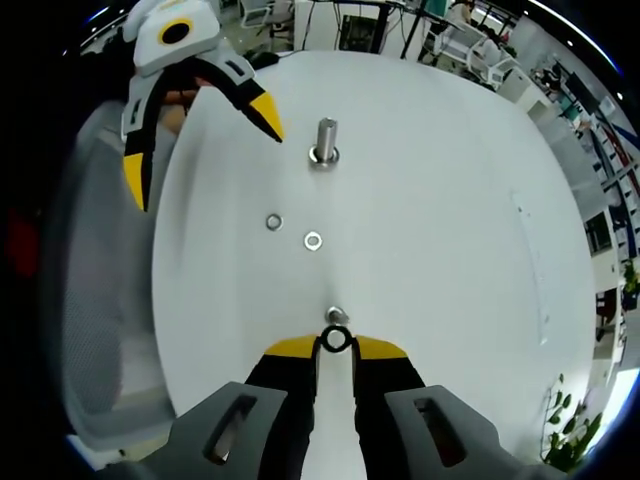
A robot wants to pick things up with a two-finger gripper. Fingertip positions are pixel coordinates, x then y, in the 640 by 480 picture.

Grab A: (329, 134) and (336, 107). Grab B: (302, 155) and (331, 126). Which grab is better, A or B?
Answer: B

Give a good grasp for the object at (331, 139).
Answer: [[298, 143], [352, 142]]

